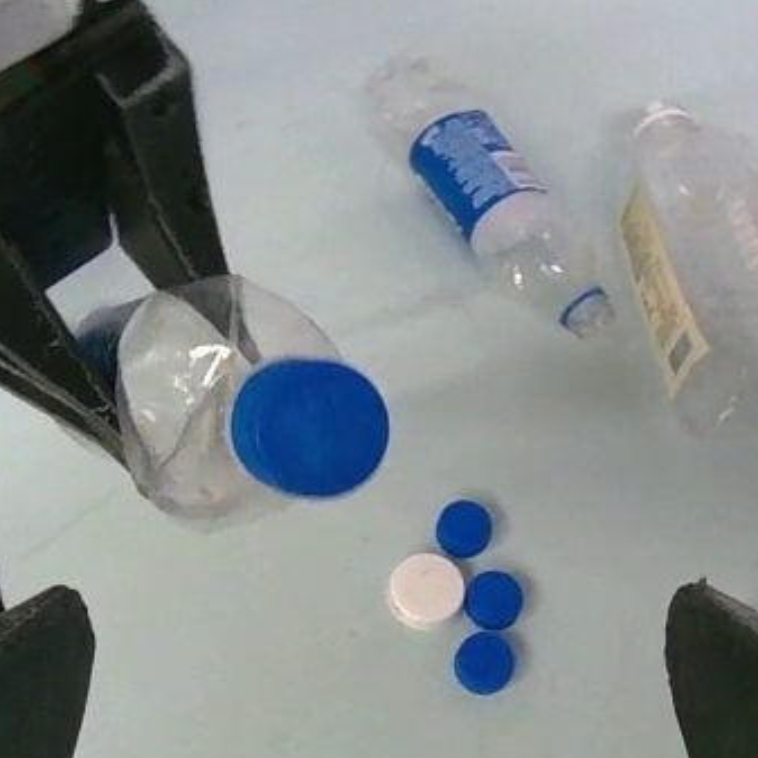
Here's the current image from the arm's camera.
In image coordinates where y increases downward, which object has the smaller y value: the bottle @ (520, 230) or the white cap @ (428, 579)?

the bottle

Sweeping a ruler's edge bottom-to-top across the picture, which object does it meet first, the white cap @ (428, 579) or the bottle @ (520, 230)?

the white cap

